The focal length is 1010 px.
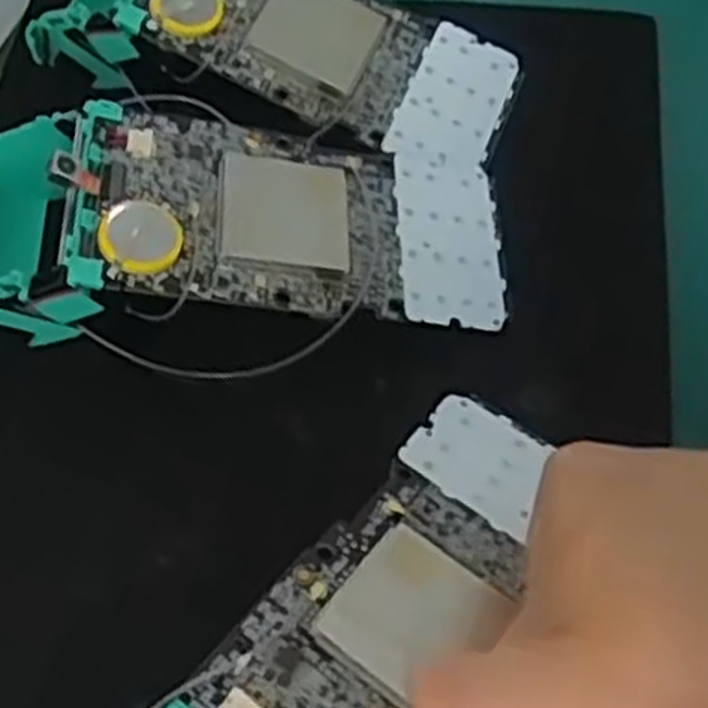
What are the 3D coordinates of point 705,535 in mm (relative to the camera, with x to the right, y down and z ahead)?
(77, 39, 230)

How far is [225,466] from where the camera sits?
307mm

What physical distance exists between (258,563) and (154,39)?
17.7cm

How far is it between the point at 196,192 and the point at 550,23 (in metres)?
0.169

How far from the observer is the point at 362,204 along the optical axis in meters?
0.327

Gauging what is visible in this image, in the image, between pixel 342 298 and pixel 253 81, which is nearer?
pixel 342 298

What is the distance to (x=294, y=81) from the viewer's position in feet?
1.122

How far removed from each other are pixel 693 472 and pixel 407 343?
98mm

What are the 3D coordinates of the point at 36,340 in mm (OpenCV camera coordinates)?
(-99, -4, 313)

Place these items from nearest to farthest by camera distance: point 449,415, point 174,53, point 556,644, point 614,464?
point 556,644, point 614,464, point 449,415, point 174,53

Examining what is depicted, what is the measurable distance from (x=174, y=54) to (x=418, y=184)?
0.095 metres

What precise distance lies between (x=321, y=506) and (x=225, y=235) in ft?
0.282

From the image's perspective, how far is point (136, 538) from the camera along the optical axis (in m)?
0.303

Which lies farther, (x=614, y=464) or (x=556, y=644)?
(x=614, y=464)

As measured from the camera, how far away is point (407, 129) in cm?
34.8

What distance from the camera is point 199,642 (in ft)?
0.971

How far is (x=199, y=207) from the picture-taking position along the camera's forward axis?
1.001 feet

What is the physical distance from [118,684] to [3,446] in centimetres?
7.8

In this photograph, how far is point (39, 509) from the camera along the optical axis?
302 millimetres

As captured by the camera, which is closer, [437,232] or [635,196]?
[437,232]

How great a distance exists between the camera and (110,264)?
0.939ft

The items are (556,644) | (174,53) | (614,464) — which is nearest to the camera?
(556,644)

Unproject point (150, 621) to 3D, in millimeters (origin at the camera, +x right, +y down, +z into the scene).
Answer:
(-59, 78, 298)
